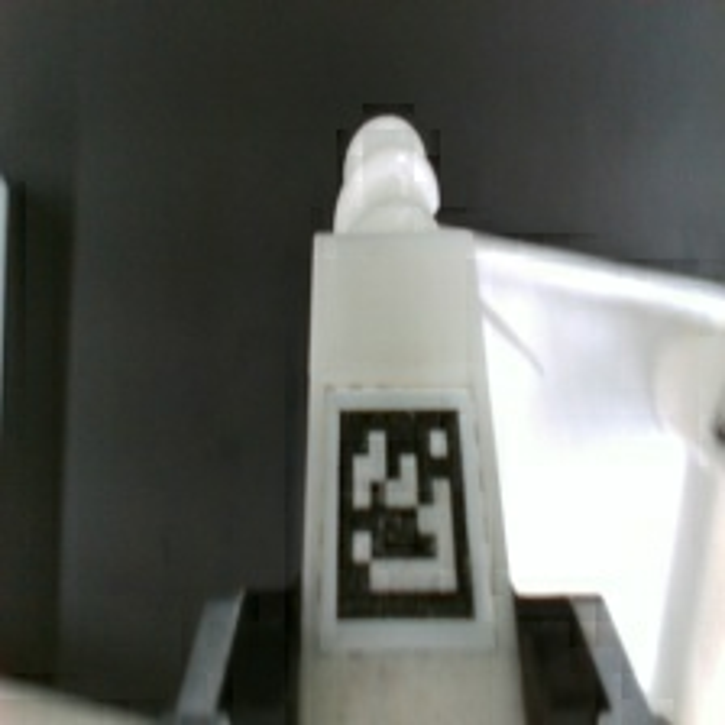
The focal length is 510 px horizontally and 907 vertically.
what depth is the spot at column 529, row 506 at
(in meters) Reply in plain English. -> Looks like 0.245 m.
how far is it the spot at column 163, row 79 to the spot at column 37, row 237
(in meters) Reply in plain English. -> My estimate is 0.075 m.
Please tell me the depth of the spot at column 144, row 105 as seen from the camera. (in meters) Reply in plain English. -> Roughly 0.238 m.
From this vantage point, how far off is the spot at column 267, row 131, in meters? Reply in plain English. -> About 0.237 m from the camera.
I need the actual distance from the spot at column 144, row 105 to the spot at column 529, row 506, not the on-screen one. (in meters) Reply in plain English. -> I'd say 0.210 m.
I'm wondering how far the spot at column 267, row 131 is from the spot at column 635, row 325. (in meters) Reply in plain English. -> Roughly 0.178 m.
